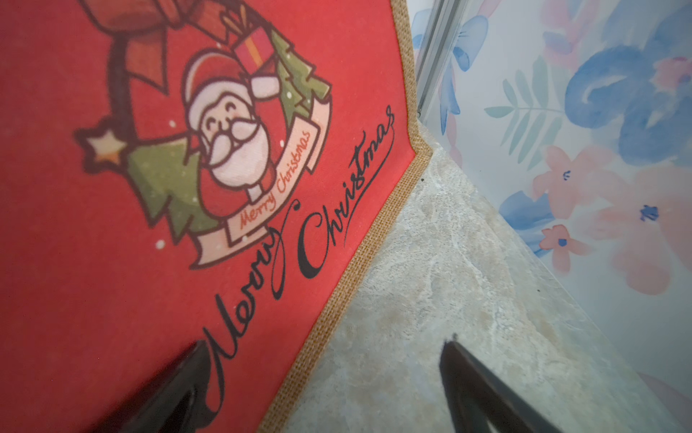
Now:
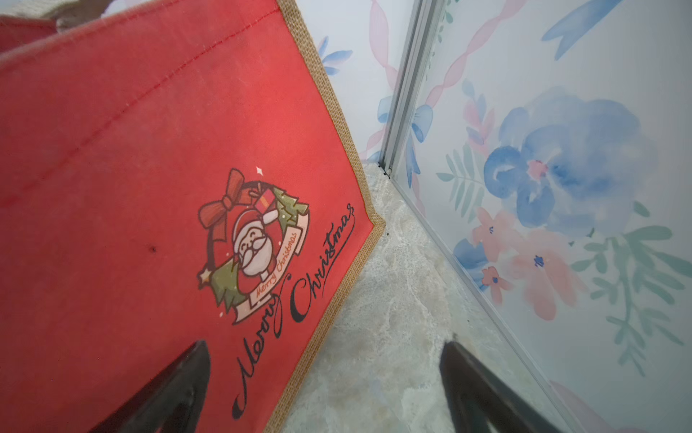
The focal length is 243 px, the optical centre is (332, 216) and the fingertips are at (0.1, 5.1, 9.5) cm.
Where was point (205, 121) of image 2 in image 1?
out of view
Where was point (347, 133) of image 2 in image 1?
out of view
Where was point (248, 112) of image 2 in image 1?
out of view
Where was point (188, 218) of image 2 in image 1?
out of view
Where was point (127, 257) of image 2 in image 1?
out of view
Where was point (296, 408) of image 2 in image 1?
[302, 401]
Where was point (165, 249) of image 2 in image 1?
out of view
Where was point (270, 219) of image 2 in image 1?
[265, 92]
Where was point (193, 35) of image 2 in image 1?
out of view
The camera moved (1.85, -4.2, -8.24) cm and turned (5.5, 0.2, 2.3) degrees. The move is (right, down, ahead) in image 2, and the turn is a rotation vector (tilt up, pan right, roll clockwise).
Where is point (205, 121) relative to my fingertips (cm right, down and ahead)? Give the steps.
Same point in image 1: out of view, so can't triangulate
Depth by eye ≈ 14.2 cm
Right of the camera ≈ -7.4 cm
Down from the camera ≈ -5.2 cm
From the fingertips = (right, down, depth) − fingertips = (-7.4, -5.2, 14.2) − (0.1, 5.1, 9.5) = (-7.5, -10.3, 4.7) cm
Between the fingers? no
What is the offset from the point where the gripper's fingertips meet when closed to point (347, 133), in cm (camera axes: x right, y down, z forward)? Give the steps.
Same point in image 1: out of view, so can't triangulate
Depth by eye ≈ 23.7 cm
Right of the camera ≈ 1.5 cm
Down from the camera ≈ -7.5 cm
From the fingertips = (right, down, depth) − fingertips = (1.5, -7.5, 23.7) − (0.1, 5.1, 9.5) = (1.4, -12.6, 14.2) cm
Between the fingers? no
